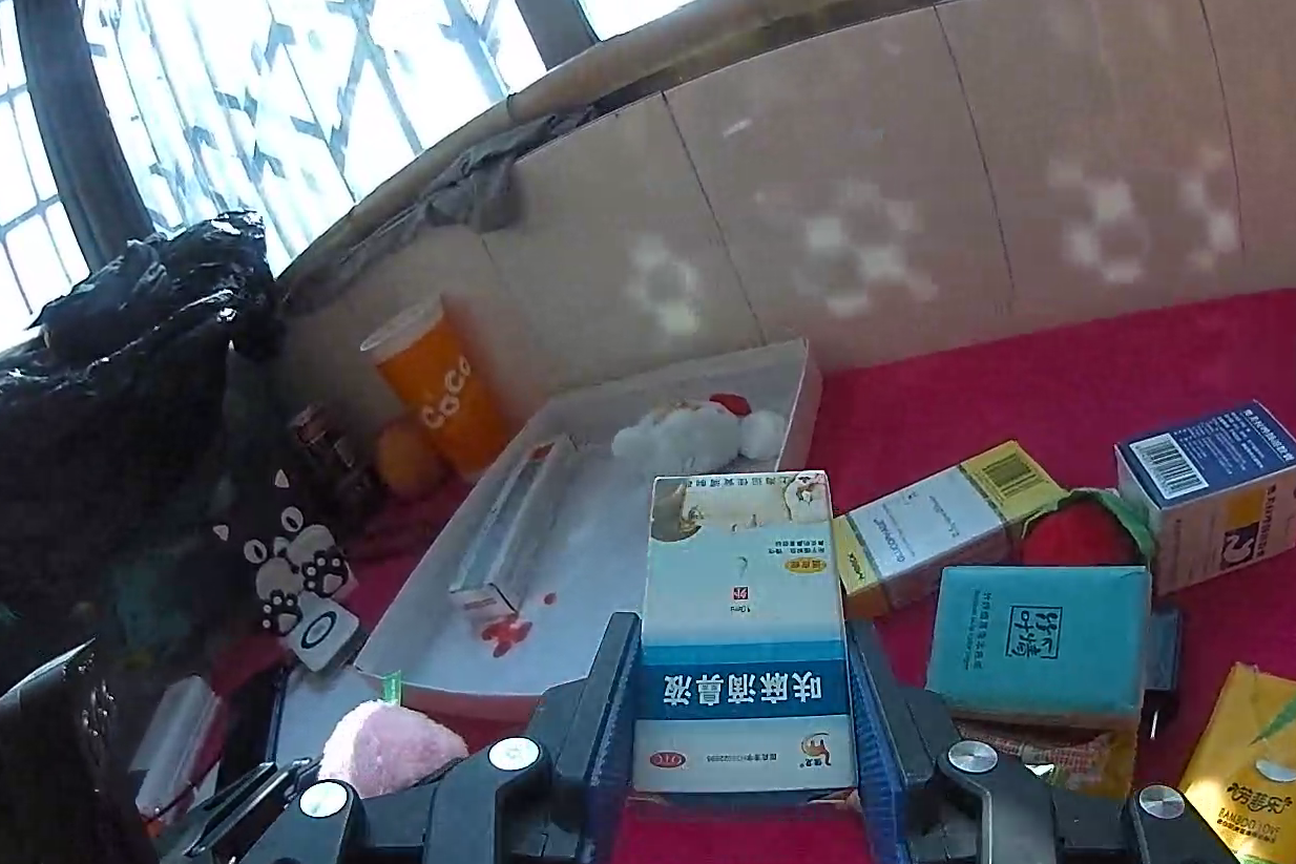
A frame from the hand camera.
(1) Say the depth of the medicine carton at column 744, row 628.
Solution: ~11.1 centimetres
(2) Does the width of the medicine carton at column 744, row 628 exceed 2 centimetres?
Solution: Yes
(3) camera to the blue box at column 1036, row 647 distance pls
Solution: ~18.9 centimetres
